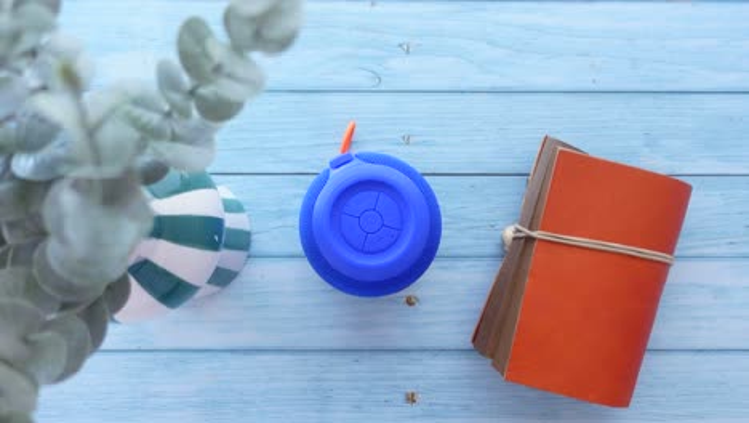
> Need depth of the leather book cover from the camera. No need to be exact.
76 cm
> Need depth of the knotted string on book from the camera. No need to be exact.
75 cm
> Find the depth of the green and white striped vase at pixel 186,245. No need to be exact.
67 cm
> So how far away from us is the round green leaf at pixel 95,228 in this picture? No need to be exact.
51 cm
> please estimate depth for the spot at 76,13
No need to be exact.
81 cm
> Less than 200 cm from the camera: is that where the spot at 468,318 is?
yes
